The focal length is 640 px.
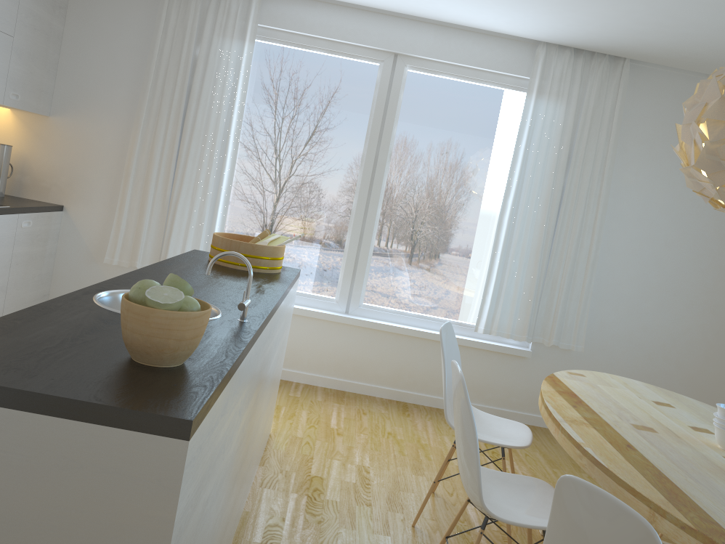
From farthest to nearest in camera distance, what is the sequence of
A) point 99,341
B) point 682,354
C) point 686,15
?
1. point 682,354
2. point 686,15
3. point 99,341

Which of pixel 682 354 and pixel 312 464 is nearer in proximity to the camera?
pixel 312 464

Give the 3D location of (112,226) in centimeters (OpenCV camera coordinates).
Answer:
(-178, -32, 458)

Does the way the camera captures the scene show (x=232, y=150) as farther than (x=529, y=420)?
No

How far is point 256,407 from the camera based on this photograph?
251 cm

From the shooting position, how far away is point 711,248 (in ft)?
15.3

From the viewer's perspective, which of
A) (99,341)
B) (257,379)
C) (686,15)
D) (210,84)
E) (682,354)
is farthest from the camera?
(682,354)

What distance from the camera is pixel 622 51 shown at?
4245 millimetres

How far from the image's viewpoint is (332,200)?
467cm

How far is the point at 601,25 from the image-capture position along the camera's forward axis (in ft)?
12.5

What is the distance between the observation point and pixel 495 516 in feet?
6.98

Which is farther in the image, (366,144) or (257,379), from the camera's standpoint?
(366,144)

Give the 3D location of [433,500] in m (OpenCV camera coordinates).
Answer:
(0.35, 1.13, 3.27)

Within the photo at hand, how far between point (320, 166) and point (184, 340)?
330 cm

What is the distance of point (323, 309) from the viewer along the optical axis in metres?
4.73

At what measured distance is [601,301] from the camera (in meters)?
4.69

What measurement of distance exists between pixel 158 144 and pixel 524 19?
2.59 m

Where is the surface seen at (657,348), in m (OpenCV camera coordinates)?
(2.16, 0.55, 4.74)

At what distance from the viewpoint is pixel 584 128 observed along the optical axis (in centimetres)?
448

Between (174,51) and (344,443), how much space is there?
9.36 feet

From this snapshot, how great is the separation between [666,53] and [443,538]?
11.0ft

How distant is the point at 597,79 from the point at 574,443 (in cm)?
303

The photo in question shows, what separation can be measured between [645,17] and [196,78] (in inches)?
113
